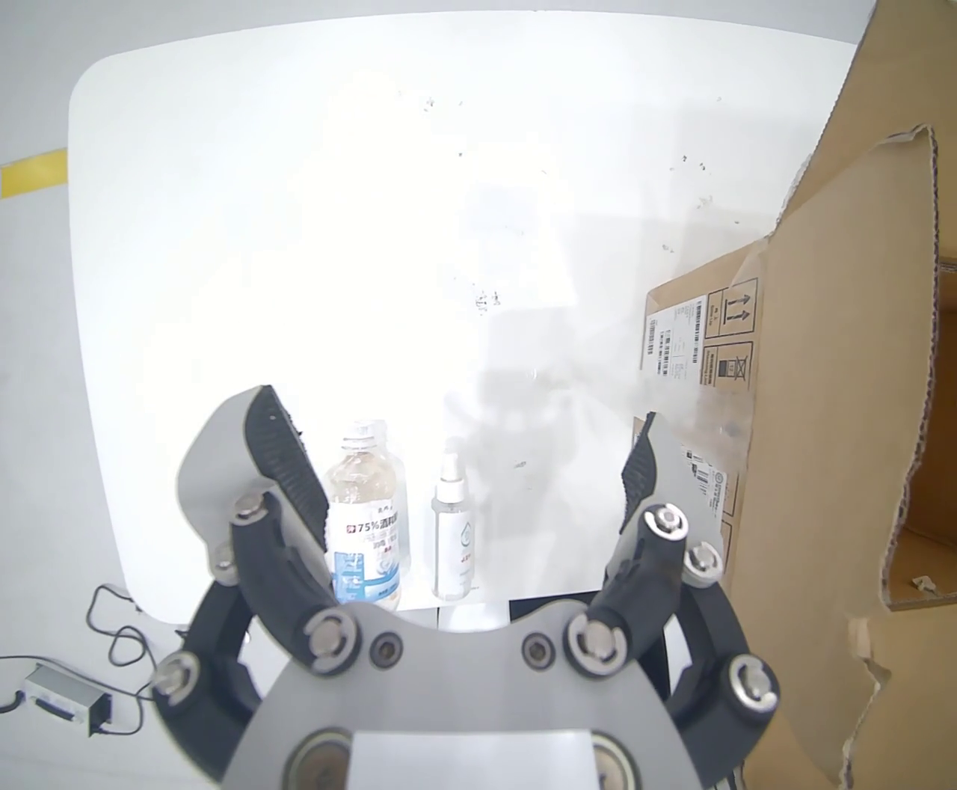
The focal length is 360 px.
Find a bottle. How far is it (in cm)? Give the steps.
Position in the image: (453, 574)
Opposite edges: (453, 452), (453, 600)
Size in the image = 600 - 452 = 148 px
True size ≈ 14.1 cm
Depth = focal length × true size / size in the image = 360 × 14.1 / 148 = 34.3 cm
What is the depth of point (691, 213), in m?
0.348
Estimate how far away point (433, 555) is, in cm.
36.8
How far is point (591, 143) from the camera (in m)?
0.338
